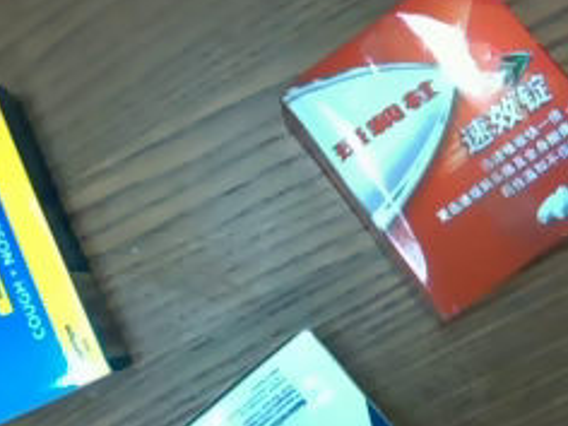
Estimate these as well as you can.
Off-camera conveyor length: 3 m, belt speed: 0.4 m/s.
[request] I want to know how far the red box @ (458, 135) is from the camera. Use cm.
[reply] approximately 24.7cm
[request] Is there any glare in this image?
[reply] Yes, there's bright glare on the glossy packaging near the top right.
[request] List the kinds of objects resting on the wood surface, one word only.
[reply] Boxes
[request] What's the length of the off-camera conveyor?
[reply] The off-camera conveyor is 3 m long.
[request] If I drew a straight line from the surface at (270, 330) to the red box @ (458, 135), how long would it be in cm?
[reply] approximately 8.9cm
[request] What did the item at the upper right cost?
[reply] Can't tell the price from the photo.
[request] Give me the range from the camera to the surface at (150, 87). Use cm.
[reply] approximately 28.7cm
